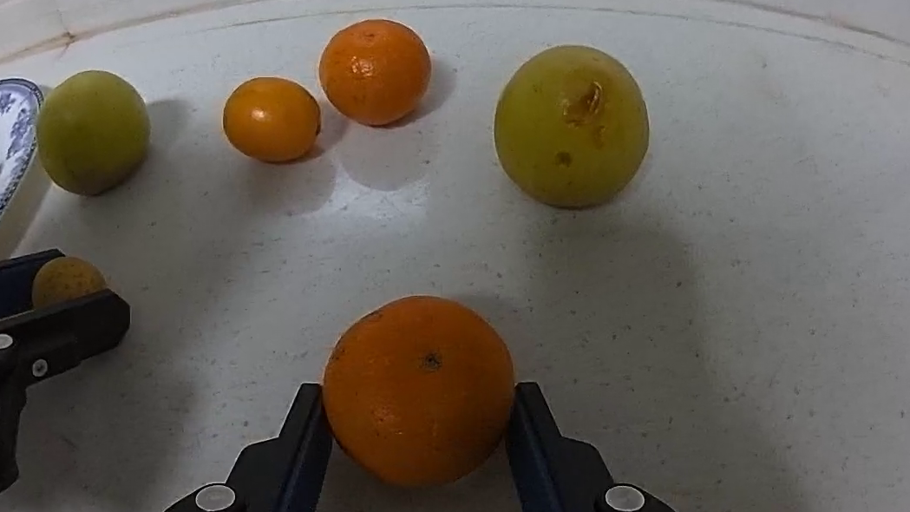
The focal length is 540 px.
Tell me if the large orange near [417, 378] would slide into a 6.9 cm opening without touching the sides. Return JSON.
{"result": true}
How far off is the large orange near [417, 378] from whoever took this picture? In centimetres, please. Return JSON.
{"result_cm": 10.0}
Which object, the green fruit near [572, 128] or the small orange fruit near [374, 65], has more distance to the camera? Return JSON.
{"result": "small orange fruit"}
